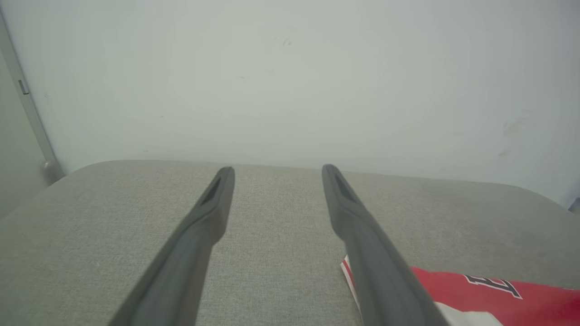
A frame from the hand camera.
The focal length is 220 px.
Estimate depth: the garment near (480, 290). Give it in cm. -> 24.6
Estimate depth: the spot at pixel (403, 278). Give it in cm. -> 5.6
Estimate depth: the spot at pixel (326, 128). Give it in cm. -> 64.3
Estimate depth: the spot at pixel (393, 99). Give it in cm. -> 61.4
Estimate depth: the spot at pixel (242, 280). Give it in cm. -> 24.5
Estimate depth: the spot at pixel (495, 73). Give it in cm. -> 59.4
From the camera's point of view, is the spot at pixel (509, 223) more than 82cm away? (yes/no) -> no
How far away from the viewer does the spot at pixel (277, 316) sit, in cm? -> 21.6
